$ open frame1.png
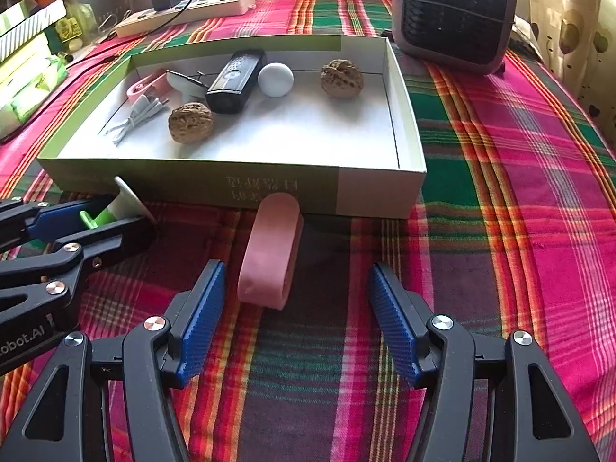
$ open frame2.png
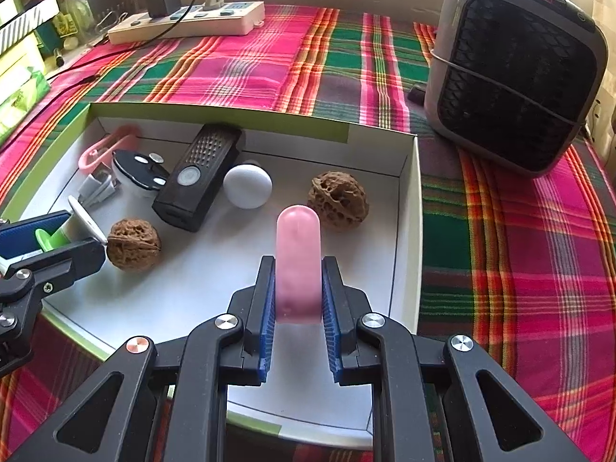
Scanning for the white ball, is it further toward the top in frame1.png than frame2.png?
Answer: yes
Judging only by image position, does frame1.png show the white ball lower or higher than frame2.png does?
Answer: higher
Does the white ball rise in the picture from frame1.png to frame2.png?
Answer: no
